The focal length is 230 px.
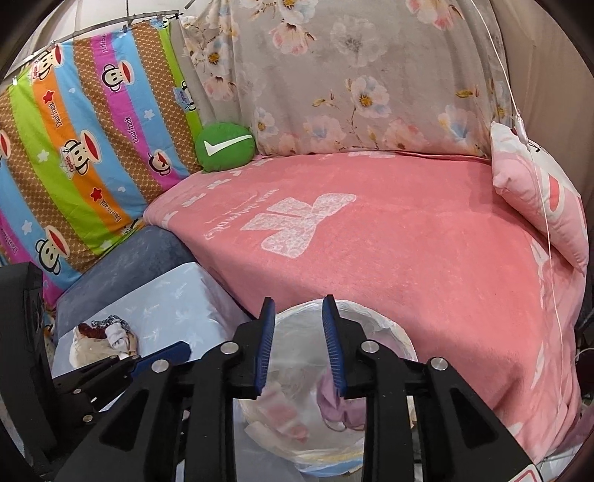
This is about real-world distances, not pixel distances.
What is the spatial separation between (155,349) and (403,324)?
0.46 metres

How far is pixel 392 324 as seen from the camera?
0.30m

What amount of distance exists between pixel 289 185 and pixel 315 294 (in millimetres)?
476

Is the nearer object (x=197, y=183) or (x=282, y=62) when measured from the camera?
(x=282, y=62)

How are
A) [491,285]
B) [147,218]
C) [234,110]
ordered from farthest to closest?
[234,110] → [147,218] → [491,285]

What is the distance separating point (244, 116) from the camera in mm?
1122

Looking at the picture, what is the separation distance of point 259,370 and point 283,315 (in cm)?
29.8

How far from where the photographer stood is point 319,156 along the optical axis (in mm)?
958

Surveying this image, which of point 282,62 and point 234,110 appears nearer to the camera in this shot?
point 282,62

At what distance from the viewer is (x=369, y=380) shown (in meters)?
0.06

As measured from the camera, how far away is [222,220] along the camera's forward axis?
2.136ft

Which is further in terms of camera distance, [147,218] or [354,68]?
[147,218]

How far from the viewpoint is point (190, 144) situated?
113.8 cm

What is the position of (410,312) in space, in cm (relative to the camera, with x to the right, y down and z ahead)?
(16.0, 9.0, 29.2)

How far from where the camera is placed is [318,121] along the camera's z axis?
2.923 feet

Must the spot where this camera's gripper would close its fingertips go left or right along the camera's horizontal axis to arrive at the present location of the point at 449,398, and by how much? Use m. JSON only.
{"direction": "right", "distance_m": 0.044}

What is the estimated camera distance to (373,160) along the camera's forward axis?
768mm

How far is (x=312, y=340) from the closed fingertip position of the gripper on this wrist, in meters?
0.31

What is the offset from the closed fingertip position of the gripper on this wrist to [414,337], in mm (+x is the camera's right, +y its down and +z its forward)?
(164, 89, 152)

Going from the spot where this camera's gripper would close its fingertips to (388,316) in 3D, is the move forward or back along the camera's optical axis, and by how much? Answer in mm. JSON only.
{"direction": "forward", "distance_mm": 179}

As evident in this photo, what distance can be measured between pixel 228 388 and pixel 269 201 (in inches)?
25.87

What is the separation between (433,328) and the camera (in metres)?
0.27

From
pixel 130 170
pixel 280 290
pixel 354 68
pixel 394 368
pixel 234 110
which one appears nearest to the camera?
pixel 394 368

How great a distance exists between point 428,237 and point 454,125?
1.692 feet

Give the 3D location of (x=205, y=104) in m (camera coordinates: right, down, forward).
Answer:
(-0.545, -0.853, 1.072)

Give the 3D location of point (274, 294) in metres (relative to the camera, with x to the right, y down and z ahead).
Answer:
(-0.051, 0.095, 0.475)

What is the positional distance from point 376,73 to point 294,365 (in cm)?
90.9
